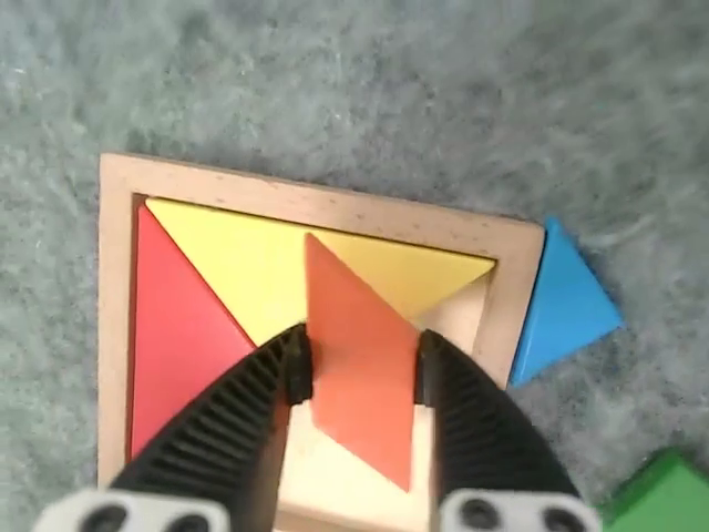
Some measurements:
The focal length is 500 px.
depth check: the spot at (289,378) vs the spot at (324,165), which is farther
The spot at (324,165).
Tell me how far into the scene the spot at (181,339) sits, measured from the camera. Give it in cm. Round it.
About 15 centimetres.
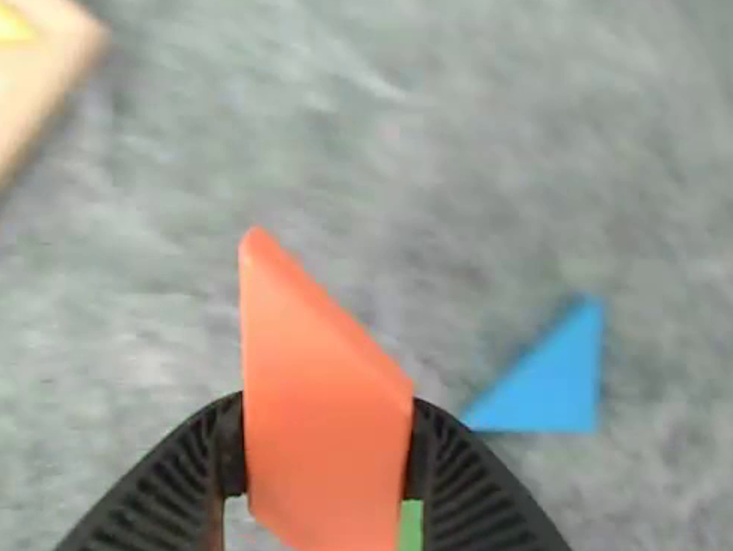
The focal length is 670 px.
Tell me how far into the scene the spot at (156,297) sits, measured from the camera. Give it in cm. Round it.
About 17 centimetres.
